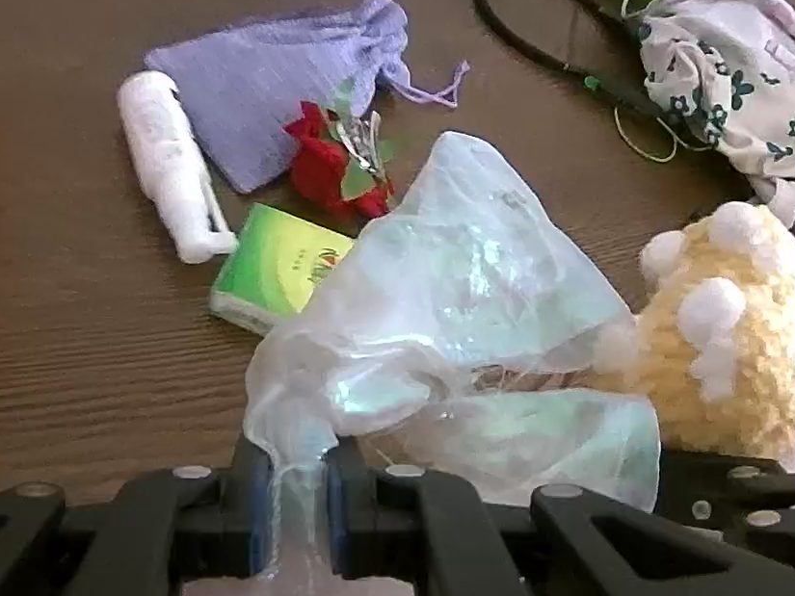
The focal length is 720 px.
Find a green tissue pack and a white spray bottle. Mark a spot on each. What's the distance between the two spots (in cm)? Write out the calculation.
Green tissue pack: at (282, 269), depth ~ 28.3 cm
White spray bottle: at (172, 158), depth ~ 29.8 cm
Offset across the image ~ 6.6 cm
Depth offset = 29.8 - 28.3 = 1.5 cm
Total distance = sqrt(offset across the image**2 + depth offset**2) = sqrt(6.6**2 + 1.5**2) = 6.8 cm
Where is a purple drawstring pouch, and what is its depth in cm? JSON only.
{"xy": [278, 71], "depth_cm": 34.1}
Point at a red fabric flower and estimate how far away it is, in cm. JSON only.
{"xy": [340, 163], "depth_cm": 29.9}
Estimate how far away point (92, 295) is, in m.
0.28
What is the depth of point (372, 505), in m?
0.10
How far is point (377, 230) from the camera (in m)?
0.17
